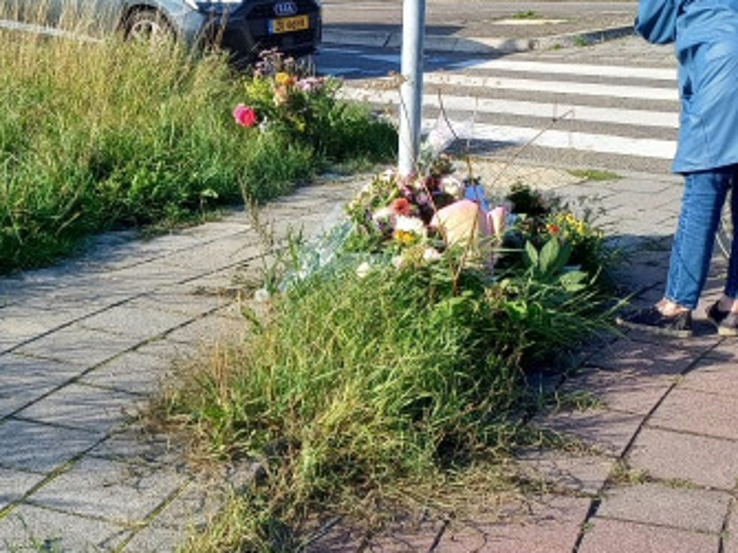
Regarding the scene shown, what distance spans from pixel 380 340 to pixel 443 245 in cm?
65

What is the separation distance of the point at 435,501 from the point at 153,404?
3.17 feet

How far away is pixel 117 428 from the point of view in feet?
13.0

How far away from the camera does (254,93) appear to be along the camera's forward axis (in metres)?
8.37

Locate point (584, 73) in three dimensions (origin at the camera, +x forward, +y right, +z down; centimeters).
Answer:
(1309, 207, -195)

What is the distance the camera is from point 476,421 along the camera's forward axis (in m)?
3.98

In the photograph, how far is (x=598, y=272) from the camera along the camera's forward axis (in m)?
5.19

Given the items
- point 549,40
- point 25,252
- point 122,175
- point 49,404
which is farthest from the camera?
point 549,40

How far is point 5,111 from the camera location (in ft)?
24.9

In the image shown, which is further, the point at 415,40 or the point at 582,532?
the point at 415,40

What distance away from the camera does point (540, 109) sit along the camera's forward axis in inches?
440

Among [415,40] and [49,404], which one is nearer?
[49,404]

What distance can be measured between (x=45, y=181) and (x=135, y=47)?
3.00 m

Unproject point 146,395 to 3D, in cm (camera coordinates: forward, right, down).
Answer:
(423, -72, 39)

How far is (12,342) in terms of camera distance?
15.6ft

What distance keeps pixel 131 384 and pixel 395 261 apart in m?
0.99

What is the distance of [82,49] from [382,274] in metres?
5.09

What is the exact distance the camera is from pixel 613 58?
1425 cm

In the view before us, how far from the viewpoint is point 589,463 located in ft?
12.9

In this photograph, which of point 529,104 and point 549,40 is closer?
point 529,104

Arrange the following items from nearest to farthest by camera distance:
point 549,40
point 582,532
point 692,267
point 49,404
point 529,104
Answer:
1. point 582,532
2. point 49,404
3. point 692,267
4. point 529,104
5. point 549,40

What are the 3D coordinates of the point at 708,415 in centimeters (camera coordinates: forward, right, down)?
(435, 110, 45)

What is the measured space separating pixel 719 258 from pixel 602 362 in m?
1.56
